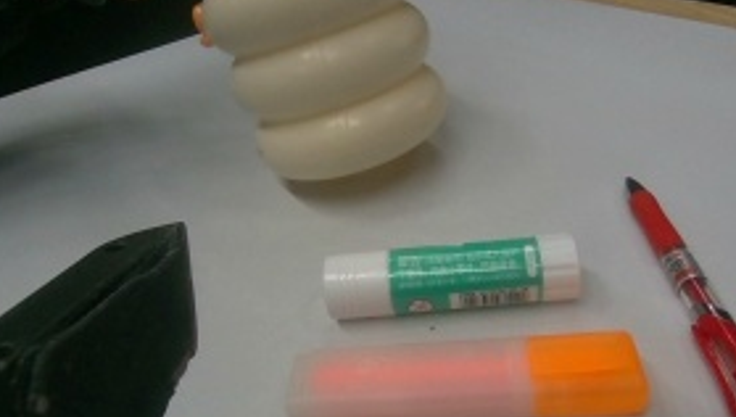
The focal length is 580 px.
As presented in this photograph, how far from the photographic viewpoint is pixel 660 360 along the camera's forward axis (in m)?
0.19

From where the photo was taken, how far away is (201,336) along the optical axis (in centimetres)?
23.9

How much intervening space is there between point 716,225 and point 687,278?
0.05 metres

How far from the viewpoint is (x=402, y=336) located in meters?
0.22

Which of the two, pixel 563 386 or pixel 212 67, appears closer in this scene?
pixel 563 386

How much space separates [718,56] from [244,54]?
0.30m

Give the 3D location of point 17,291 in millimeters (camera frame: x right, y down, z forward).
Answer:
(-167, 40, 286)

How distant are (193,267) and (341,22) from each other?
0.13 meters

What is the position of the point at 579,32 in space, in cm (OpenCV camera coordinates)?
(16.1, -13.4, 42.7)

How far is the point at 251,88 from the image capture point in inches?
10.57

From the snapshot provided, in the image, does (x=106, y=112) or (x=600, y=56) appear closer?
(x=600, y=56)

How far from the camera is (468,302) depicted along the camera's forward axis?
0.700 ft

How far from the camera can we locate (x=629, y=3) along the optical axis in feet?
1.68

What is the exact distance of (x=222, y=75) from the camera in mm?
474

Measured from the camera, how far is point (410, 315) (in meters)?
0.23

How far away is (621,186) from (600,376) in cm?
12.8

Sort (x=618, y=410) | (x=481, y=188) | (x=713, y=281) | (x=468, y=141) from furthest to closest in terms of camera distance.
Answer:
(x=468, y=141)
(x=481, y=188)
(x=713, y=281)
(x=618, y=410)

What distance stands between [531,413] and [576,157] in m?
0.16

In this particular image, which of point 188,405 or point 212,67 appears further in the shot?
point 212,67

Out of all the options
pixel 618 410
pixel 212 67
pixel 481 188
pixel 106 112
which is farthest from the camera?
pixel 212 67

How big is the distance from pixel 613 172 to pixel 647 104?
0.08 meters

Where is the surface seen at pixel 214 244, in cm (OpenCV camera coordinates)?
(-7.5, 1.8, 28.9)

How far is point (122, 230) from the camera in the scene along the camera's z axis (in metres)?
0.32
